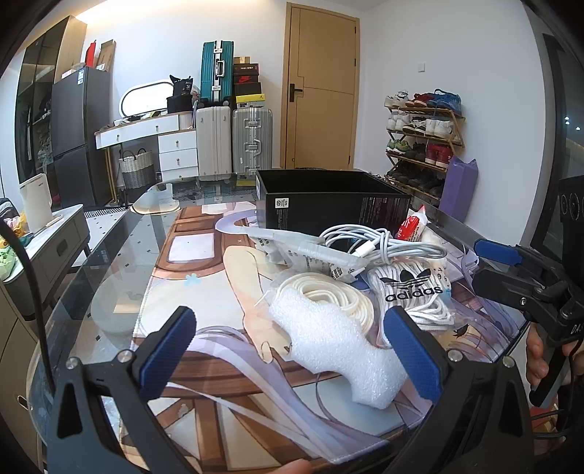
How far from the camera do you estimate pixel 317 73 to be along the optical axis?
1.971 metres

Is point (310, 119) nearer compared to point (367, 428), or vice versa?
point (367, 428)

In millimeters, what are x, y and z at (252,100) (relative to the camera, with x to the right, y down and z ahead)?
(-337, -1251, 1676)

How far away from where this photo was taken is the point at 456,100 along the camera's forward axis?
1002 millimetres

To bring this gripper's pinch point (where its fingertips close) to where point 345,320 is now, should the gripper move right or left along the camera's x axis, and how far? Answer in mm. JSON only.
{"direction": "right", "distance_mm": 32}

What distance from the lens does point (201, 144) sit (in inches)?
64.99

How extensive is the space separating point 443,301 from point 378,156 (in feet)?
7.987

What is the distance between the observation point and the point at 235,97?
1615 millimetres

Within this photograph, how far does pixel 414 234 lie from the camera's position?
0.217m

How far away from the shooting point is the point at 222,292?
0.631 ft

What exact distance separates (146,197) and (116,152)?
77.50 inches

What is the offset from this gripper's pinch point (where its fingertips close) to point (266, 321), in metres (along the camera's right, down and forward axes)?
(-0.019, 0.027, 0.036)

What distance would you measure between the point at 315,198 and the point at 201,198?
295 mm

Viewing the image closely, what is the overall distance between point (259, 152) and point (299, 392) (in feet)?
6.340

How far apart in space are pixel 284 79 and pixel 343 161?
1.244 meters

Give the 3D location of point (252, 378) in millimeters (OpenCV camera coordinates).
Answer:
(-25, 86, 122)

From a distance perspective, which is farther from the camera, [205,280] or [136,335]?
[205,280]

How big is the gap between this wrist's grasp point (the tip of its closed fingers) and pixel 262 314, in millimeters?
54

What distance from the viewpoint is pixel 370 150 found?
2295 mm

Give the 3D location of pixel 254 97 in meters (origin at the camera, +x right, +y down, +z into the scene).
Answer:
(-0.318, -1.278, 1.668)

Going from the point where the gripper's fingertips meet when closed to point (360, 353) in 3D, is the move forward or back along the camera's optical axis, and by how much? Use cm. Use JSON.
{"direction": "back", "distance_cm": 2.2}

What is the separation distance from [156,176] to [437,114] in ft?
7.901

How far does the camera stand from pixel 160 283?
194 mm

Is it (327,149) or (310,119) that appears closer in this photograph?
(310,119)

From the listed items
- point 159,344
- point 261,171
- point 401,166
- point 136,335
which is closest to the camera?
point 159,344

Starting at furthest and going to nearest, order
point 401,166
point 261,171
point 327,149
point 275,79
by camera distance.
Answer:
point 327,149, point 275,79, point 401,166, point 261,171

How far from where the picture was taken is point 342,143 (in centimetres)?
249.9
